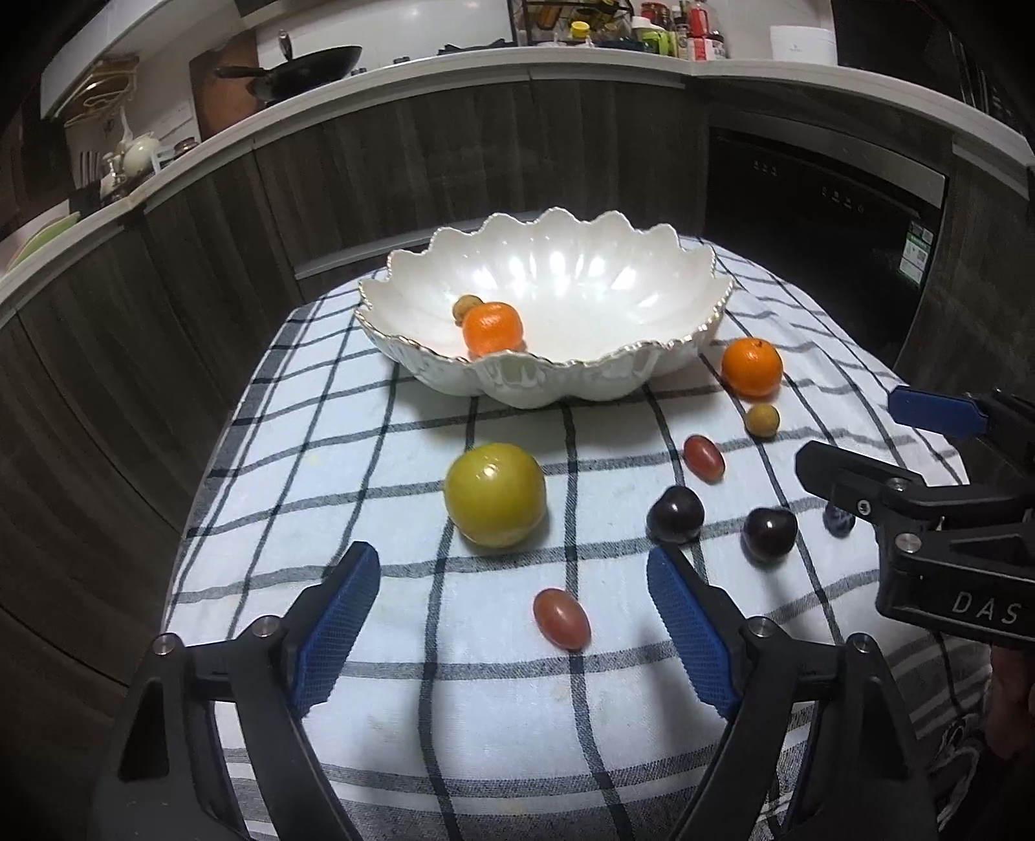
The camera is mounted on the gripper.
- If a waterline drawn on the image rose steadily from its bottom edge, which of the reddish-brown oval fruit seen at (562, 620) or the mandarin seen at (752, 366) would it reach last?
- the mandarin
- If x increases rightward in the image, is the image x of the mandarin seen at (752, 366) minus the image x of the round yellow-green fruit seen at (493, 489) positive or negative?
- positive
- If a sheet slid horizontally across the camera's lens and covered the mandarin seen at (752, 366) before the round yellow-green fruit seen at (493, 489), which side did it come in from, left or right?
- right
